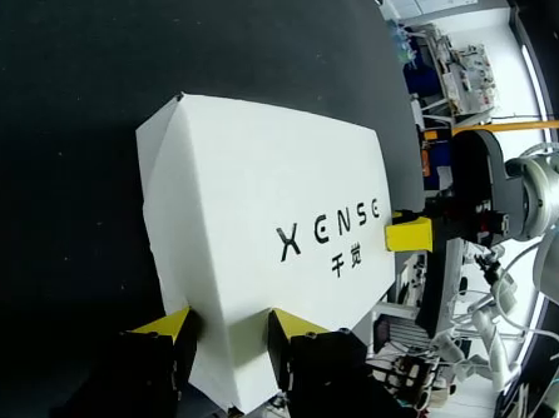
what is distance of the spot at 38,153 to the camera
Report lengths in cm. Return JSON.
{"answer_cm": 7.5}
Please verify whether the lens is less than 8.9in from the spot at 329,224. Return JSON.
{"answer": true}
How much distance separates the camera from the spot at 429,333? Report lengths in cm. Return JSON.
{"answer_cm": 111.2}
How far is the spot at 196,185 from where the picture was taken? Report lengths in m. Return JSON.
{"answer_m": 0.084}
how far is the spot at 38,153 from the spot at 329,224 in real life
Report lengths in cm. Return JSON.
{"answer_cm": 14.5}
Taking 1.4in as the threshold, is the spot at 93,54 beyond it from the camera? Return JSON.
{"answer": true}
